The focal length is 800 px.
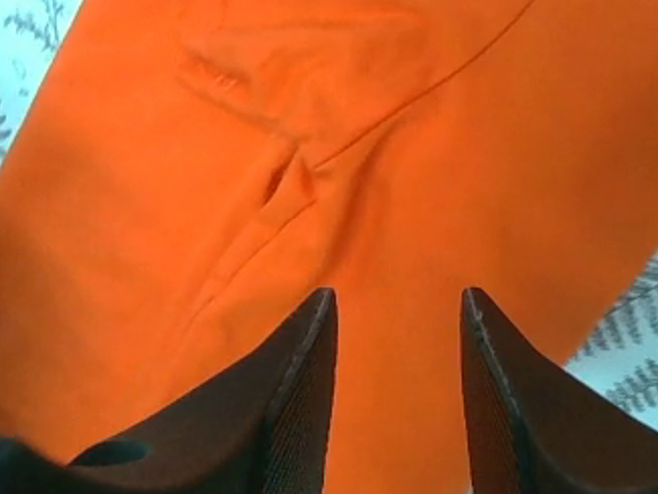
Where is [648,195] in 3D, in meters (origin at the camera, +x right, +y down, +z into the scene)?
(0.079, -0.013, 0.190)

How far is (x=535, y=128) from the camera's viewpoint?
20.2 cm

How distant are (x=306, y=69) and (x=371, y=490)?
0.123 m

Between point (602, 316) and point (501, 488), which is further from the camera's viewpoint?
point (602, 316)

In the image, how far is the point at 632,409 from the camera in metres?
0.203

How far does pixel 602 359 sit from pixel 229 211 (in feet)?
0.381

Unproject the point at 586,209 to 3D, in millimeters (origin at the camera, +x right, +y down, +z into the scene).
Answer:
(66, -9, 197)

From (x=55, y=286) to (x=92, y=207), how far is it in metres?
0.034

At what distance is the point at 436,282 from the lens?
21.7 centimetres

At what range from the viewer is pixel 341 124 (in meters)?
0.228

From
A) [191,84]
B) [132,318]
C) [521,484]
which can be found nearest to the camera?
[521,484]

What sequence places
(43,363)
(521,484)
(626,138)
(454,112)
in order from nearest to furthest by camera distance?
1. (521,484)
2. (626,138)
3. (454,112)
4. (43,363)

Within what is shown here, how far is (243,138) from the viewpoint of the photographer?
245mm

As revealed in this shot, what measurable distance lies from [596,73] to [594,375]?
0.079 meters

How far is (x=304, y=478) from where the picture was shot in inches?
4.11

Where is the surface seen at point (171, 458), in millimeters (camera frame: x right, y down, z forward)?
(-14, 19, 74)

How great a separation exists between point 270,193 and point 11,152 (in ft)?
0.367

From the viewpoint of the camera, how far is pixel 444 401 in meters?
0.216

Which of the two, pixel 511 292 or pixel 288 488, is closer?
pixel 288 488

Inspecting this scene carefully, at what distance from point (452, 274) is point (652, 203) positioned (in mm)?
56

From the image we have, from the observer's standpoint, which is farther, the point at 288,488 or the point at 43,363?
the point at 43,363

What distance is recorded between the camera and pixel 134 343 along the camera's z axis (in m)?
0.274

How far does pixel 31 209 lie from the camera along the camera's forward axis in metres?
0.291
